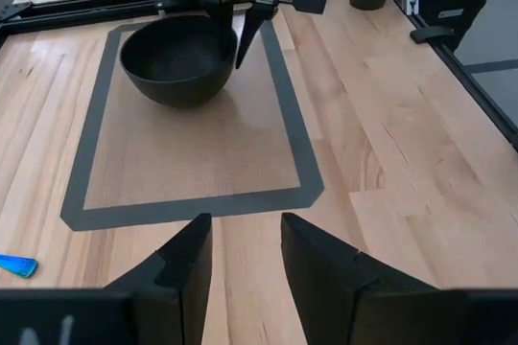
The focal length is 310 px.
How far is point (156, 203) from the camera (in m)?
0.346
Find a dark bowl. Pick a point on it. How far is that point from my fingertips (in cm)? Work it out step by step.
Where the fingertips would meet: pixel (249, 229), depth: about 11.0 cm
Dark bowl: pixel (177, 52), depth: about 45.0 cm
Forward = object depth - fingertip depth = 45.0 - 11.0 = 34.0 cm
Right of the fingertips: about -7.2 cm
Down from the fingertips: about -19.8 cm
Total distance = sqrt(forward^2 + right^2 + down^2) = sqrt(34.0^2 + (-7.2)^2 + (-19.8)^2) = 40.0 cm
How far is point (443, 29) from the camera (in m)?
0.467
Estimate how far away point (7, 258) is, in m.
0.321
